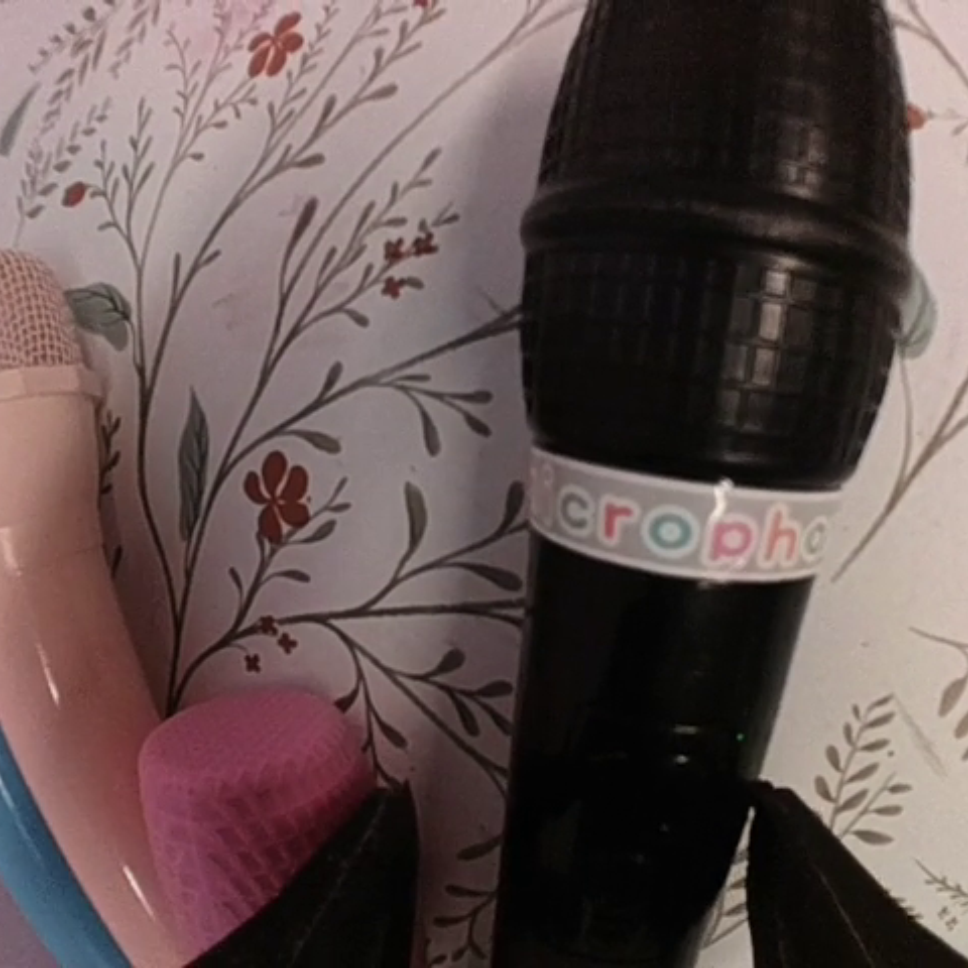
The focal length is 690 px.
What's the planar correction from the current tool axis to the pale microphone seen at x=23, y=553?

99 millimetres left, 34 millimetres up

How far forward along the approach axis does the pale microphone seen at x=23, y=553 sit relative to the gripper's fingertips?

17 millimetres

